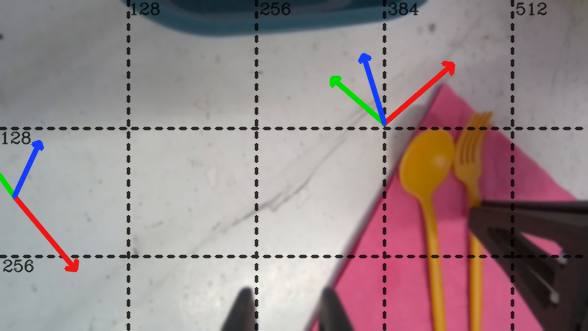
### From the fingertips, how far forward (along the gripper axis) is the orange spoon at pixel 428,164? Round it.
Something like 5 inches.

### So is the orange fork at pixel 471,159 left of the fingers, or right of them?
That's right.

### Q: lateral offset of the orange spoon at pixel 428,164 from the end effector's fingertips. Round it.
For the orange spoon at pixel 428,164: 4 inches to the right.

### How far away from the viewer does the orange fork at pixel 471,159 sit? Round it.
Around 9 inches.

